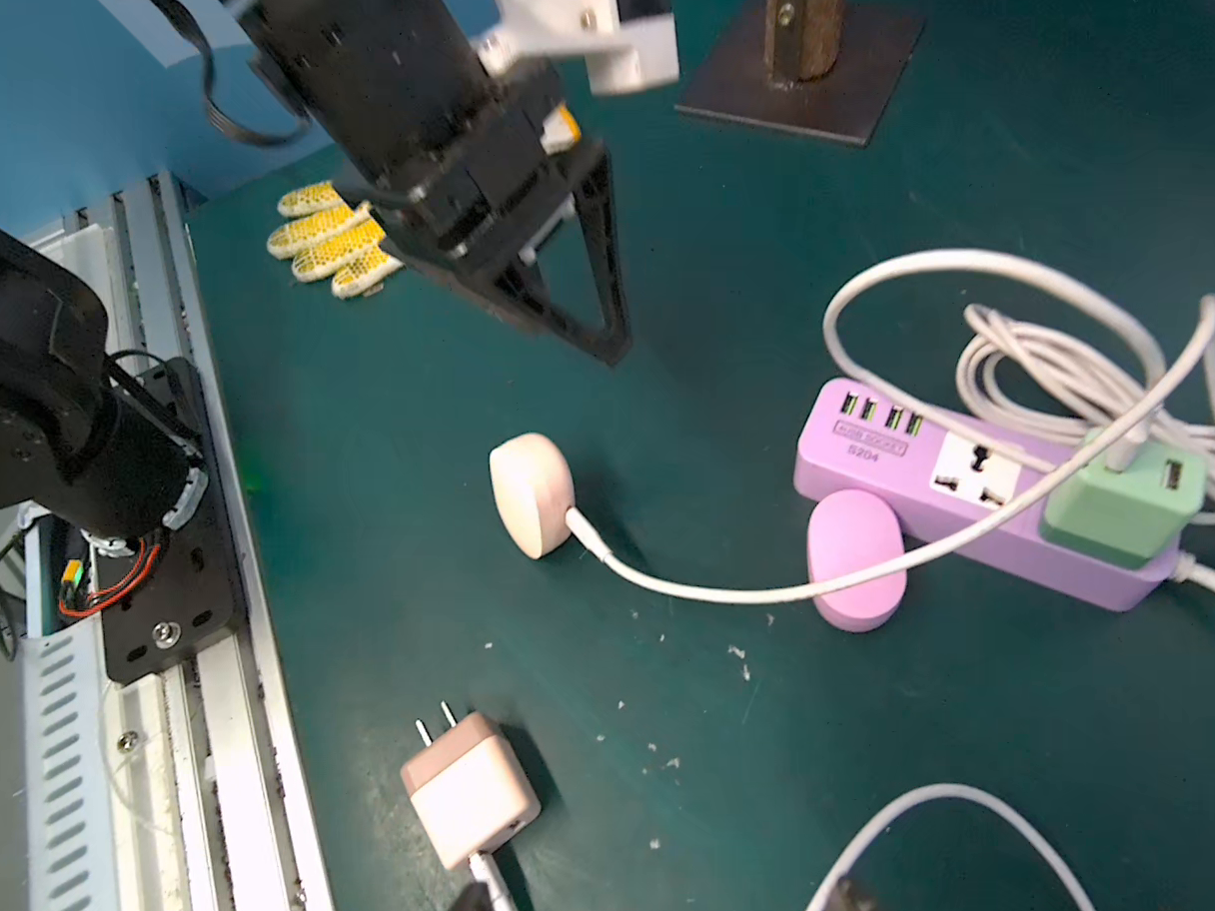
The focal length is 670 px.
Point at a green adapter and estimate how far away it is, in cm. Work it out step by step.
Position in the image: (1124, 503)
Edge pixels: (1105, 560), (1144, 444)
Span in the image = √((1144 − 1105)² + (560 − 444)²) = 122 px
Real span ≈ 4.6 cm
Depth = focal length × real span ÷ span in the image = 670 × 4.6 ÷ 122 = 25.3 cm
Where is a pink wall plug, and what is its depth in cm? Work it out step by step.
Position in the image: (470, 803)
Edge pixels: (441, 735), (497, 846)
Span in the image = √((497 − 441)² + (846 − 735)²) = 124 px
Real span ≈ 4.9 cm
Depth = focal length × real span ÷ span in the image = 670 × 4.9 ÷ 124 = 26.5 cm
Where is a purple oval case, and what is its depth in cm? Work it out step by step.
Position in the image: (854, 558)
Edge pixels: (848, 490), (863, 632)
Span in the image = √((863 − 848)² + (632 − 490)²) = 143 px
Real span ≈ 6.3 cm
Depth = focal length × real span ÷ span in the image = 670 × 6.3 ÷ 143 = 29.5 cm
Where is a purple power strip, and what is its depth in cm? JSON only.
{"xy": [974, 490], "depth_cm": 30.3}
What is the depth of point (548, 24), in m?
0.237
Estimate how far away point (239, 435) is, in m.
0.421
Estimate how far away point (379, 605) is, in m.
0.354
